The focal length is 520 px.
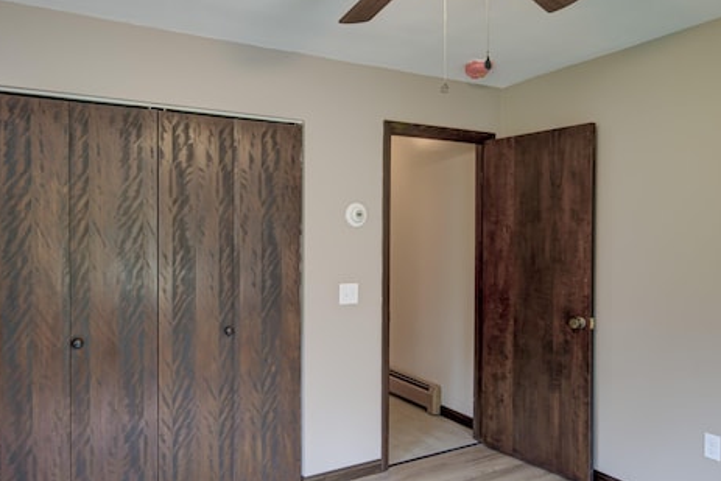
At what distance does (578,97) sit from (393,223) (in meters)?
2.03

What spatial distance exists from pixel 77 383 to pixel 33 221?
30.0 inches

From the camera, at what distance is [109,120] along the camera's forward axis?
7.93 ft

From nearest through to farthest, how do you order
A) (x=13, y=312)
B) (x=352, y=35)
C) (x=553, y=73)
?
(x=13, y=312) < (x=352, y=35) < (x=553, y=73)

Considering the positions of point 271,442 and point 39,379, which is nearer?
point 39,379

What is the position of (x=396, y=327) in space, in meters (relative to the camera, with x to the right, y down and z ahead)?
(0.33, 0.80, 4.78)

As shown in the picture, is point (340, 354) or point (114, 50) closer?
point (114, 50)

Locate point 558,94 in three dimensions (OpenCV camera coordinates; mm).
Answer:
(1231, -912, 3261)

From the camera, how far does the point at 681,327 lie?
2636mm

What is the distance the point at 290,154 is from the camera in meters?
2.85

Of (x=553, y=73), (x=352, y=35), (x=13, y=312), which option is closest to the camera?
(x=13, y=312)

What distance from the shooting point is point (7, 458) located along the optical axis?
2.23 meters

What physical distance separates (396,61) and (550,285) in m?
1.62

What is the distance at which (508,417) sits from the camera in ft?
11.3

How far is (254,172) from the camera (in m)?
2.75

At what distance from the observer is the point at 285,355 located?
285cm

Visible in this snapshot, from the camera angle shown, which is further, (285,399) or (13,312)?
(285,399)

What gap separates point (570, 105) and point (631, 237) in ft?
2.94

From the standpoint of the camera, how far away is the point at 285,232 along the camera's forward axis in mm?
2836

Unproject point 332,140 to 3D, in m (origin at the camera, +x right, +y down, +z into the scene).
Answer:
(-0.16, -0.57, 2.98)

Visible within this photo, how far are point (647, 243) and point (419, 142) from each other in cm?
203

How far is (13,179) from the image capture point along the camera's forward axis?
7.31ft

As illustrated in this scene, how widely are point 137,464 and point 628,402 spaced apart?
259 cm
